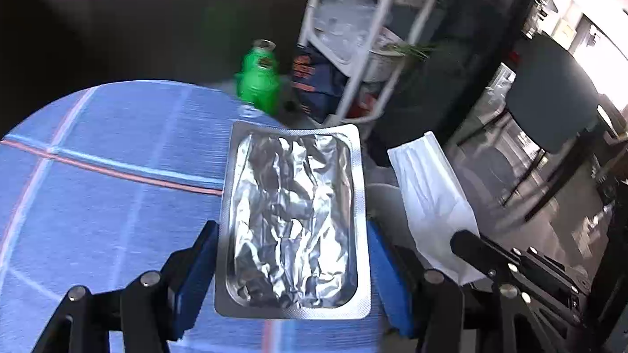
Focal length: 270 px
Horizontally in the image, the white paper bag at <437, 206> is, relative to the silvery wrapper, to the right.
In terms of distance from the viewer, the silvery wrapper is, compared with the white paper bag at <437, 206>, closer.
